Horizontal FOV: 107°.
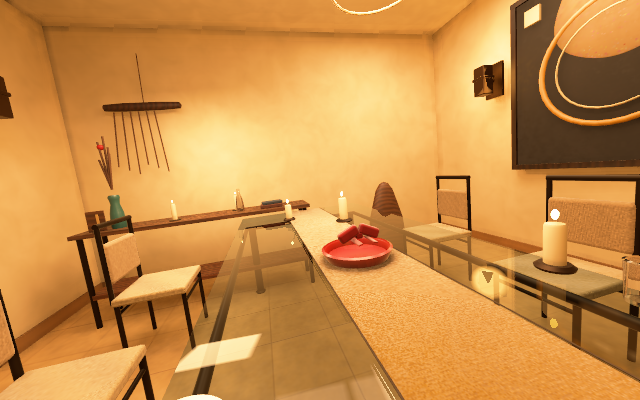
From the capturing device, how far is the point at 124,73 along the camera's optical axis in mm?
2763

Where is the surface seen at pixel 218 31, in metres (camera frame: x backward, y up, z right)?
(-2.946, 2.062, -1.242)

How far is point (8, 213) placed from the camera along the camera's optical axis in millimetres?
1971

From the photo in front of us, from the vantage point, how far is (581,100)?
6.639 ft

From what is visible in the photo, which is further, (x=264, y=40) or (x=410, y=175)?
(x=410, y=175)

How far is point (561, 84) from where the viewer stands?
2139mm

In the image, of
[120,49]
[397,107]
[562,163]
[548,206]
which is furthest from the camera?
[397,107]

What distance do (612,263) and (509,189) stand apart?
104.2 centimetres

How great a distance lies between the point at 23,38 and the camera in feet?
7.615

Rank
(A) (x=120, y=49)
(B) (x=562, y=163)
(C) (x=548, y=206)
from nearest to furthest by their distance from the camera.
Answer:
(C) (x=548, y=206)
(B) (x=562, y=163)
(A) (x=120, y=49)

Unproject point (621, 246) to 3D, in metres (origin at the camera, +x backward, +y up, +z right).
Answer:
(-1.232, -0.238, 1.543)

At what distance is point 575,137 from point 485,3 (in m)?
1.878

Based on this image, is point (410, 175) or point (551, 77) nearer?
point (551, 77)

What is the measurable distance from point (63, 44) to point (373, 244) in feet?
12.692

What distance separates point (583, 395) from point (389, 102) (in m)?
3.683

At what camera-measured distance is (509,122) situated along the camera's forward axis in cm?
269.2

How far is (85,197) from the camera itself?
2787 millimetres

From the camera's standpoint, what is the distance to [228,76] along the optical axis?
3019 millimetres

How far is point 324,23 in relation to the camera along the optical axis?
120.05 inches

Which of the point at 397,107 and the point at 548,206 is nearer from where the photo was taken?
the point at 548,206

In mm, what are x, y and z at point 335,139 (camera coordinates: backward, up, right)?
(-3418, 859, 220)

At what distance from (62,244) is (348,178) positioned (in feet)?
10.838

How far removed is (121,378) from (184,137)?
268.5 centimetres
